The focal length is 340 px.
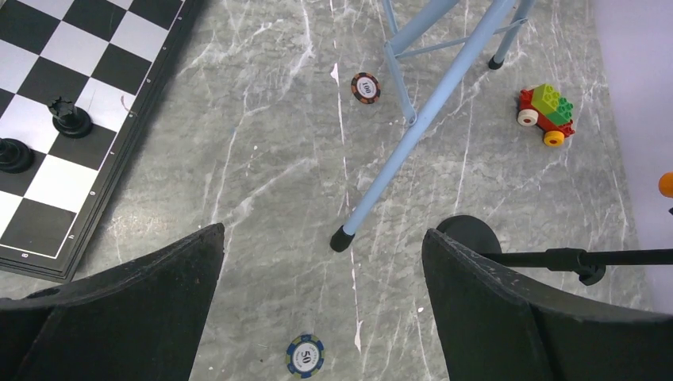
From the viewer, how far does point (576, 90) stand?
0.620 meters

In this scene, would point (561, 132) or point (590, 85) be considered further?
point (590, 85)

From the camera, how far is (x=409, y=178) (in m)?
0.426

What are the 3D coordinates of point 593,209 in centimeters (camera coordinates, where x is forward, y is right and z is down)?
(58.0, 44.1, 2.9)

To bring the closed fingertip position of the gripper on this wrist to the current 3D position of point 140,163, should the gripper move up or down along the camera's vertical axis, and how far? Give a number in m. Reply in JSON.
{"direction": "up", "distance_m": 0.043}

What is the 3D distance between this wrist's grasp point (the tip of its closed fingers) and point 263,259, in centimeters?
20.2

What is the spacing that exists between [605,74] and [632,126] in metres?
0.115

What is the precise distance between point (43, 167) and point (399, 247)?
1.121 feet

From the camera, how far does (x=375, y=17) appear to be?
0.445 metres

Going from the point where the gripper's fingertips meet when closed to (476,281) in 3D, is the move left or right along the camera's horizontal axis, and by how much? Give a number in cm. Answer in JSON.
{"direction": "right", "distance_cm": 4.4}

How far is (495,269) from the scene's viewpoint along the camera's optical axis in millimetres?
97

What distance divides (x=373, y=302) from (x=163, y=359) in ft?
0.996

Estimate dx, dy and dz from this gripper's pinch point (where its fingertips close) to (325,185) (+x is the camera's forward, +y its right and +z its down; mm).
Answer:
(227, -5, -26)

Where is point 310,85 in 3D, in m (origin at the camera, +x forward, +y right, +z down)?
(0.388, -0.028, -0.122)

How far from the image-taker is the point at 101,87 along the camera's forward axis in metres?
0.281

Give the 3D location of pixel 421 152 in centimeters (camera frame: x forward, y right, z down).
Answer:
(44.1, 11.0, -5.2)

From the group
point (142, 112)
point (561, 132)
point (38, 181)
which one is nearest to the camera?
point (38, 181)

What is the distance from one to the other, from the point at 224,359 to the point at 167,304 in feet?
0.795

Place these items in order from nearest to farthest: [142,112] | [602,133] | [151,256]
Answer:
[151,256] < [142,112] < [602,133]

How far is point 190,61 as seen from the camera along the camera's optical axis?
335 millimetres

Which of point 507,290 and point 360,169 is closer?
point 507,290

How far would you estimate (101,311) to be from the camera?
7.2 cm

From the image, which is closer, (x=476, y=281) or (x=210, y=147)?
(x=476, y=281)

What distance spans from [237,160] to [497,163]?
14.49 inches

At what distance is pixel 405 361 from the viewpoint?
0.383 metres

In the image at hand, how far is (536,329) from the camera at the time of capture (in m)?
0.065

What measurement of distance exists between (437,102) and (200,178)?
0.222 metres
